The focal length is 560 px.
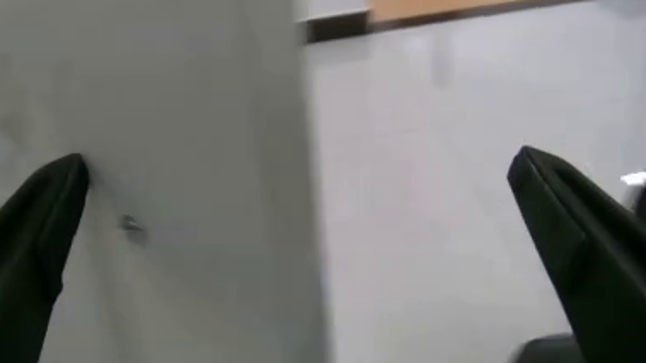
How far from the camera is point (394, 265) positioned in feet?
3.25

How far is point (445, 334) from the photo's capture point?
3.004 ft

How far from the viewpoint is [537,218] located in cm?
11.7

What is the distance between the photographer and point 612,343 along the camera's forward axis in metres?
0.09

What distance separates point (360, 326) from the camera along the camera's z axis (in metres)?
0.93

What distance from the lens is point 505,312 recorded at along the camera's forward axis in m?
0.93

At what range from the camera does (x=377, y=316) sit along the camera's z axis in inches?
36.97
